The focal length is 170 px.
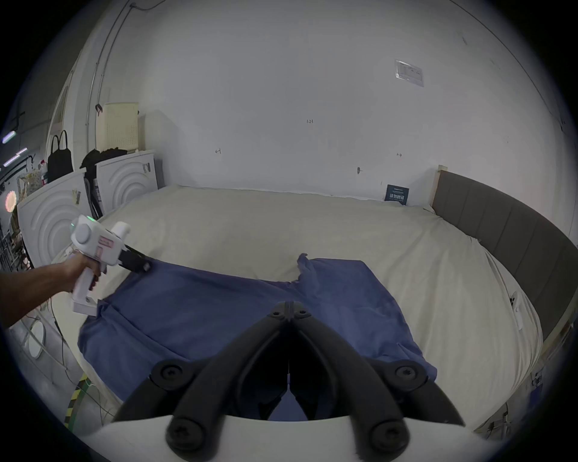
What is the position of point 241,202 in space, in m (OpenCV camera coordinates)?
(-0.235, -0.141, 0.811)

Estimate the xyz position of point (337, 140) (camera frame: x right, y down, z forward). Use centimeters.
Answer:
(30.4, -57.4, 95.8)

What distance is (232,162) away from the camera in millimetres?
1122

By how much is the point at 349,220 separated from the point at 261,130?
32.55 inches

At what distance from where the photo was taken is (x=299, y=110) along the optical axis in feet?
2.970

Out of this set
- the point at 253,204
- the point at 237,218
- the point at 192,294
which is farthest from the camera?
the point at 253,204

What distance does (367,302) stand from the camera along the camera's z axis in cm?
30.8

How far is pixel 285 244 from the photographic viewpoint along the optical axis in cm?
49.5

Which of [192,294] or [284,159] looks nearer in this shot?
[192,294]

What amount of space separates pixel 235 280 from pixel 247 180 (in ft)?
3.148

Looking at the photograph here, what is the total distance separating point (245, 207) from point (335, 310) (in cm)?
59.7

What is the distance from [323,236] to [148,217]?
30.20 inches

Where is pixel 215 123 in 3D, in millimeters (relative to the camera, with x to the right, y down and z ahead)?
(-531, -778, 1005)

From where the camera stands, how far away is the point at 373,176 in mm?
1016

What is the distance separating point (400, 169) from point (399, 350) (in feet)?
3.700

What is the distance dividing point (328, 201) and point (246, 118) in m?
0.785

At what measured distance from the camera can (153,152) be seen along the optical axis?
102.8 centimetres

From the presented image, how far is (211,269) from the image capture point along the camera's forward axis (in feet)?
1.246

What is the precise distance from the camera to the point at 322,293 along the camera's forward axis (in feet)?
1.086

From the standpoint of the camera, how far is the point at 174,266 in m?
0.365

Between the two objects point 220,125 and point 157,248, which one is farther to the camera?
point 220,125

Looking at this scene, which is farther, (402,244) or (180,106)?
(180,106)

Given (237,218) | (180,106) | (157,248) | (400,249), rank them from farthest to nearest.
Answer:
(180,106) → (237,218) → (400,249) → (157,248)
